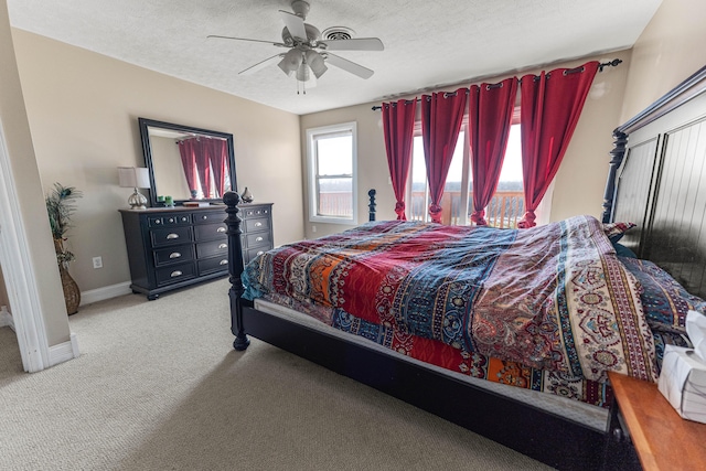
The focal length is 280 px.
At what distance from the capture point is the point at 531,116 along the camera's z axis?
3230 millimetres

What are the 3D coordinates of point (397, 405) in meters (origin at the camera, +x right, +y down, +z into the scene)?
(0.25, 0.95, 1.58)

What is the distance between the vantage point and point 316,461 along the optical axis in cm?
126

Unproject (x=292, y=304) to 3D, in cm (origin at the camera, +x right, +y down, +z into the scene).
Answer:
(-38, 44, 178)

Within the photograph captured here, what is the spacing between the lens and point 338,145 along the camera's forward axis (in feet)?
16.2

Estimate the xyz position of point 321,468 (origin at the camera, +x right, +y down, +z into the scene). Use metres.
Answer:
(-0.14, 1.01, 1.23)

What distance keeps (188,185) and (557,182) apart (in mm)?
4522

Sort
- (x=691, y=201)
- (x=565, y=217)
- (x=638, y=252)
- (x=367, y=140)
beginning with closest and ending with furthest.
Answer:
(x=691, y=201)
(x=638, y=252)
(x=565, y=217)
(x=367, y=140)

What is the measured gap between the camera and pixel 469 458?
127cm

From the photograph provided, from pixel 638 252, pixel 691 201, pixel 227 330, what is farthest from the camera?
pixel 227 330

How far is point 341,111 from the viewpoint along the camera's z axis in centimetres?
472

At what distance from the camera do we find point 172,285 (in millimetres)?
3197

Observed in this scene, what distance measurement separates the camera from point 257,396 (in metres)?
1.65

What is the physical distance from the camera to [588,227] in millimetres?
1756

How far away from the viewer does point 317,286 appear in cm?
161

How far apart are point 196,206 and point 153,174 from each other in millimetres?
566

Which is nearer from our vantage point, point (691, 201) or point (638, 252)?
point (691, 201)

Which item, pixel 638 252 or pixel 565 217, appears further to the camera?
pixel 565 217

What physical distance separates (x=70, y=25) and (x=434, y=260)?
138 inches

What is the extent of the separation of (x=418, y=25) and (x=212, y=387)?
3115 millimetres

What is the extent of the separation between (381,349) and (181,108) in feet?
12.4

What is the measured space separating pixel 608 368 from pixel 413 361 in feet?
2.40

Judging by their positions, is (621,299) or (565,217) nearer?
(621,299)
